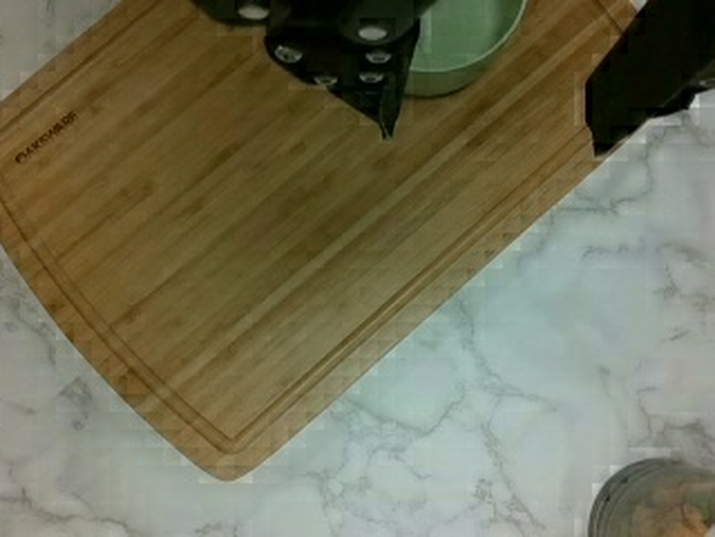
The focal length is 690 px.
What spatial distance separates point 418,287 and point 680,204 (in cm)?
18.4

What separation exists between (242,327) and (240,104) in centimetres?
15.0

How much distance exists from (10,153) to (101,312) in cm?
12.9

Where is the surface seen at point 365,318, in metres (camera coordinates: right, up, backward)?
(0.005, -0.032, -0.445)

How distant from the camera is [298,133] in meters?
0.459

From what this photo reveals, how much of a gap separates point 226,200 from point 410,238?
4.84 inches

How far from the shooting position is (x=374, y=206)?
45.2 cm

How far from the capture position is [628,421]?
17.49 inches

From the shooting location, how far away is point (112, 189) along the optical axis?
459 mm

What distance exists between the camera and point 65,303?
1.466ft

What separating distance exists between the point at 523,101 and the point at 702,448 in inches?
9.89

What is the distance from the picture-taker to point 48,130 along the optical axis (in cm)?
46.9

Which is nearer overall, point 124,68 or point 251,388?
point 251,388

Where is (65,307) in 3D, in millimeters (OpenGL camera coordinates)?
(-187, -25, -446)

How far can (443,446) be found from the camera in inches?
17.50

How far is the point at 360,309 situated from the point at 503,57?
194mm

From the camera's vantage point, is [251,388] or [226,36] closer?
[251,388]

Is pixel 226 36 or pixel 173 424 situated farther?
pixel 226 36

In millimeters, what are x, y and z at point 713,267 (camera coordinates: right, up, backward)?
(235, 1, -455)

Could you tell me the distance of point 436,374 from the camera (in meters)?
0.450

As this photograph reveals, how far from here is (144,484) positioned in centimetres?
44.6
